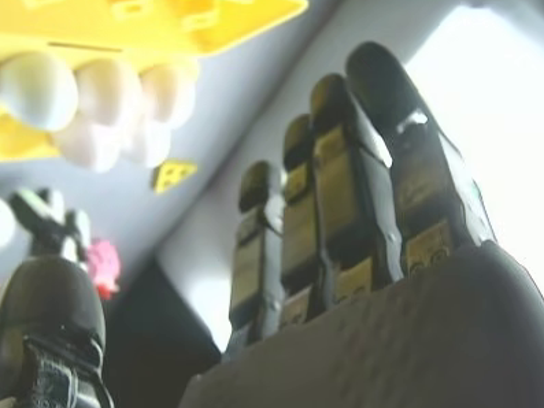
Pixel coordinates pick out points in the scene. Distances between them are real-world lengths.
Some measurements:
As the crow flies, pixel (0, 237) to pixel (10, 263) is 0.170 metres.
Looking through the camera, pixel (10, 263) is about 0.438 metres away.
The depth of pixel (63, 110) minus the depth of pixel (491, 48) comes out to -0.086 metres.
